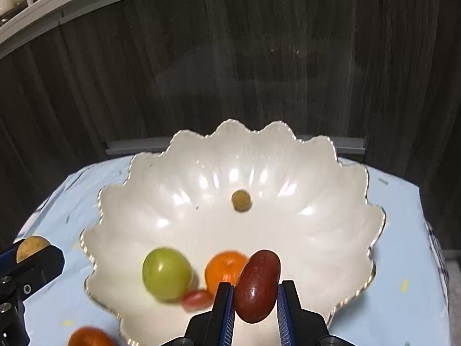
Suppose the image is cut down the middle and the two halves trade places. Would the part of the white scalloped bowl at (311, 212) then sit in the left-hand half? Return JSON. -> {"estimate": "yes"}
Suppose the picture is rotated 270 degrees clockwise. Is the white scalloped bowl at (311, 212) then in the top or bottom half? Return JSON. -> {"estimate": "top"}
